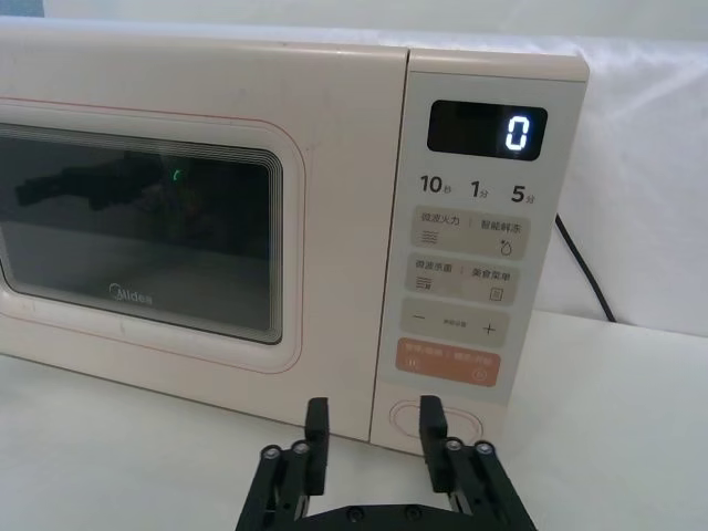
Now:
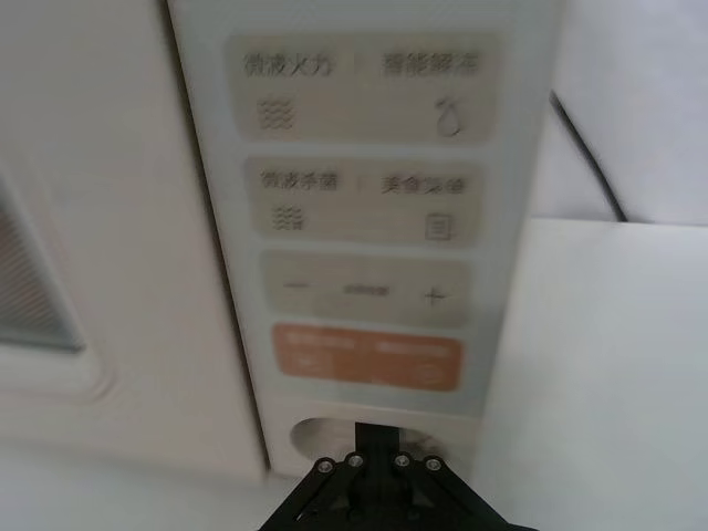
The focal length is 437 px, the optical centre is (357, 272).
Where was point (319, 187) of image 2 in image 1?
[442, 270]
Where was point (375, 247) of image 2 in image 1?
[463, 301]
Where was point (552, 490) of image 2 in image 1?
[546, 481]
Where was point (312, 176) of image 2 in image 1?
[440, 265]
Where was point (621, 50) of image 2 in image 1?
[608, 200]
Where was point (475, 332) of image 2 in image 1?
[508, 351]
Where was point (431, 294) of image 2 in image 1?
[488, 328]
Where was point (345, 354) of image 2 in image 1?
[436, 359]
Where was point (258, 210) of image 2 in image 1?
[409, 277]
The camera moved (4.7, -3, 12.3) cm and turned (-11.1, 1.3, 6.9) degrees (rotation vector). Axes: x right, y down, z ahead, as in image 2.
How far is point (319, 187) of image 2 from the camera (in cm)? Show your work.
Match in image 1: (442, 270)
Lens distortion: small
Without the rotation = (442, 270) rotated by (11.1, -1.3, -6.9) degrees = (427, 175)
Shift in x = 427 - 319 = 108 px
Pixels from centre = 427 - 357 = 70 px
Depth = (focal length * move right - pixels from centre * move ahead) / shift = (437 * 4.7 - 70 * 12.3) / 108 = (2053.9 - 861) / 108 = 1192.9 / 108 = 11.0 cm
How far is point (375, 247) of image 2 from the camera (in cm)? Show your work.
Match in image 1: (463, 301)
Lens distortion: small
Without the rotation = (463, 301) rotated by (11.1, -1.3, -6.9) degrees = (451, 204)
Shift in x = 451 - 375 = 76 px
Pixels from centre = 451 - 357 = 94 px
Depth = (focal length * move right - pixels from centre * move ahead) / shift = (437 * 4.7 - 94 * 12.3) / 76 = (2053.9 - 1156.2) / 76 = 897.7 / 76 = 11.8 cm
